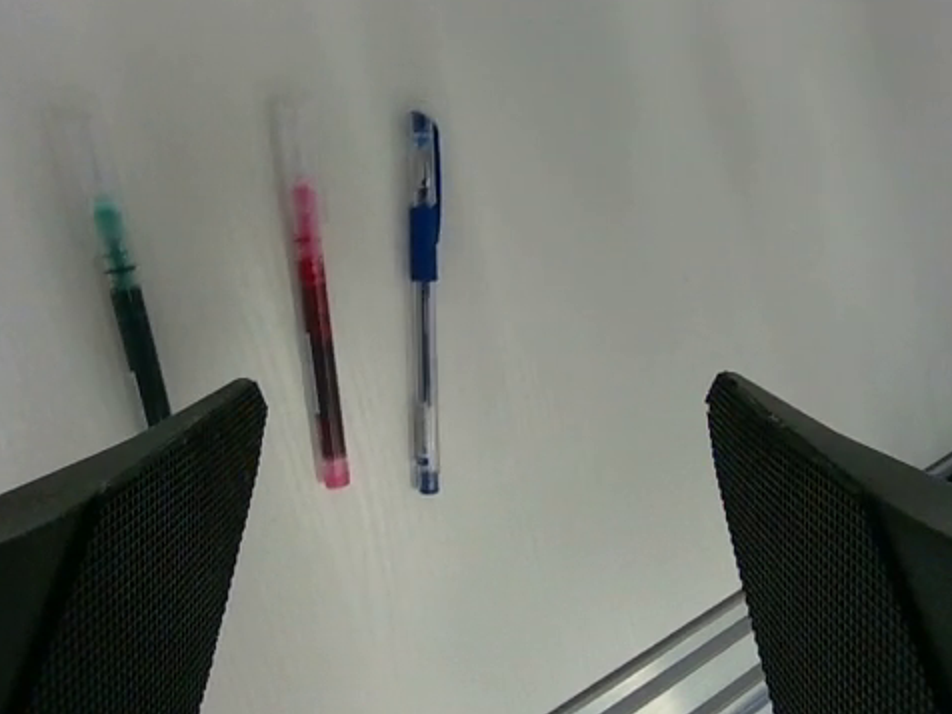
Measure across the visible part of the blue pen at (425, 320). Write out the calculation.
Actual span ≈ 14.9 cm
Edge pixels: (425, 115), (425, 493)
Span in the image = 493 − 115 = 378 px
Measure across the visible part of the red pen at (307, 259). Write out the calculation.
Actual span ≈ 14.1 cm
Edge pixels: (290, 107), (334, 489)
Span in the image = √((334 − 290)² + (489 − 107)²) = 385 px
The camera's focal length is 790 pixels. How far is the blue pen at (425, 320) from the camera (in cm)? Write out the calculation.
Distance from the camera = focal length × actual span ÷ span in the image = 790 × 14.9 ÷ 378 = 31.1 cm
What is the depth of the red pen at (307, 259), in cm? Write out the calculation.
Distance from the camera = focal length × actual span ÷ span in the image = 790 × 14.1 ÷ 385 = 28.9 cm
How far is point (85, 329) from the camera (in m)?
0.25
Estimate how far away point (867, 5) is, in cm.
44.6
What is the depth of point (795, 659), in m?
0.11
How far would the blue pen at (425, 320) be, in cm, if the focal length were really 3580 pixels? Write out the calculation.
Distance from the camera = focal length × actual span ÷ span in the image = 3580 × 14.9 ÷ 378 = 141.1 cm
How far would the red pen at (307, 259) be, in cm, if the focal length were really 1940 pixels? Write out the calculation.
Distance from the camera = focal length × actual span ÷ span in the image = 1940 × 14.1 ÷ 385 = 71.0 cm
